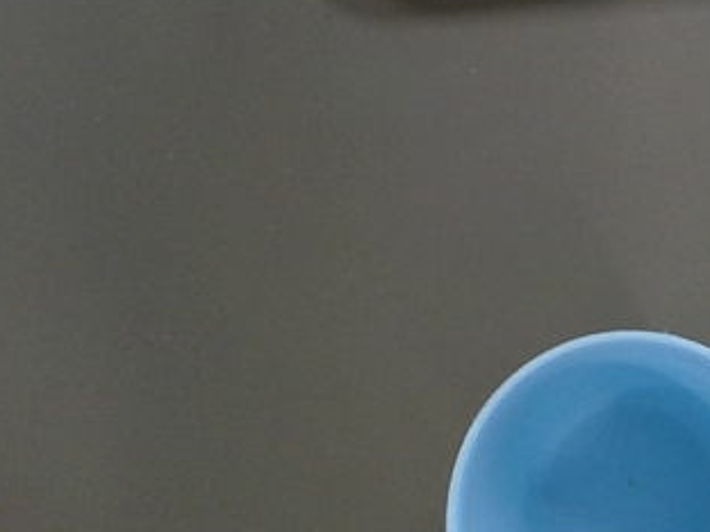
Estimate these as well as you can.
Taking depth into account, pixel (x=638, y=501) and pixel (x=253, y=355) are 11.6 centimeters apart.
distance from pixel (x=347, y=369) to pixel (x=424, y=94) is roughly 8.5 centimeters
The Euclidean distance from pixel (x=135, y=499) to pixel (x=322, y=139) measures 11.6 centimeters.
